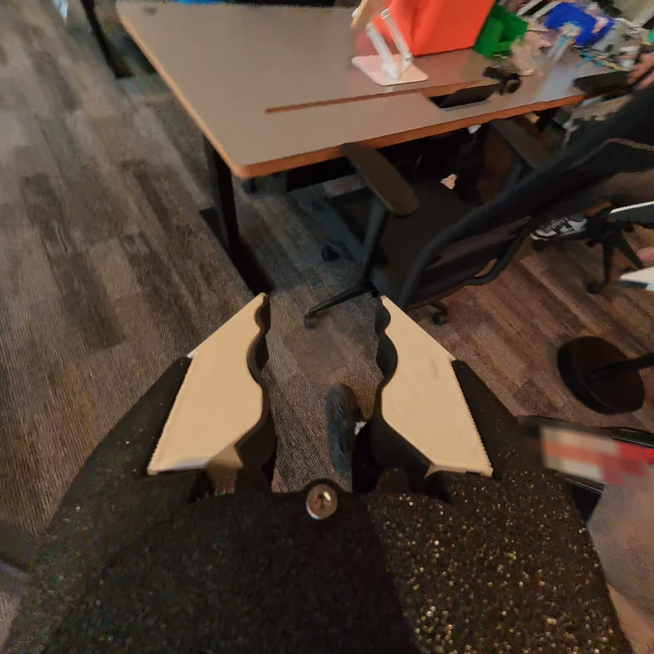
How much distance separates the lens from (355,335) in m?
1.203

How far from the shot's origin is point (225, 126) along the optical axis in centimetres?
60.6

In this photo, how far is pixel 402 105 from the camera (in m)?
0.801

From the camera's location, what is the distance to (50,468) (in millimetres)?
807

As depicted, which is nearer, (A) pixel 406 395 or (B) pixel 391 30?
(A) pixel 406 395

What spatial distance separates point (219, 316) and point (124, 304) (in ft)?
1.170

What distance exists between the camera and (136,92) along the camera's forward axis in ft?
5.527

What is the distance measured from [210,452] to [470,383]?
0.075 metres

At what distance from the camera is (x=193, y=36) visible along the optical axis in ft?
2.506

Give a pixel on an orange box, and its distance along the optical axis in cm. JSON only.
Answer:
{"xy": [438, 25], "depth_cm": 92.6}

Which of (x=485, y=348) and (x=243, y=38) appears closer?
(x=243, y=38)

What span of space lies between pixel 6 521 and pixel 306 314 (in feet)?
3.453

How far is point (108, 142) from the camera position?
1.449 metres

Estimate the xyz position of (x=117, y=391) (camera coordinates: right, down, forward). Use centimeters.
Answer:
(-71.1, 21.8, 93.1)

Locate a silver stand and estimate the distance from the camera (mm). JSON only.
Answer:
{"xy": [389, 67], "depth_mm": 842}

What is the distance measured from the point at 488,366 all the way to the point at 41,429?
1687mm

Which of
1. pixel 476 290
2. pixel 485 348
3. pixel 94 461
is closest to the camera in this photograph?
pixel 94 461

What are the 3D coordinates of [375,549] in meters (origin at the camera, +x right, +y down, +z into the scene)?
(0.008, 0.037, 0.046)

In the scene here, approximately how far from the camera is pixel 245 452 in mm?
67
